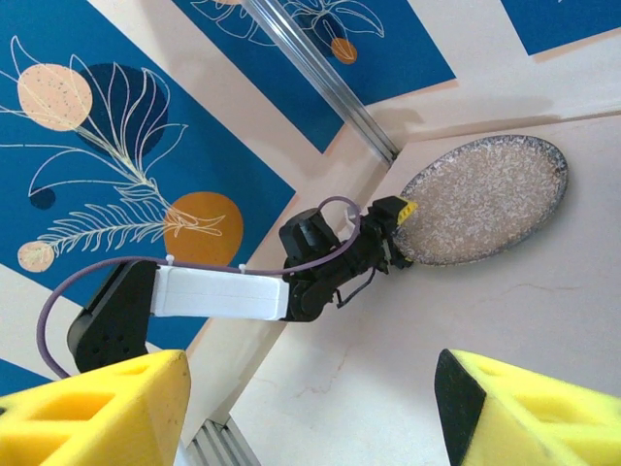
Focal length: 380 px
Input: How far is it from pixel (577, 402) over to pixel (22, 151)? (Unit: centimeters)
Output: 73.1 cm
Input: Where along the depth axis is the speckled plate located at (482, 199), counting from the camera? (Unit: centimeters)
Output: 58.2 cm
Input: What's the depth to pixel (483, 278)? (Unit: centimeters)
Output: 52.4 cm
Input: If you measured straight from pixel (169, 148) to the speckled plate located at (482, 199) with a ruler, what would you get? (Unit: centimeters)
Output: 54.4 cm
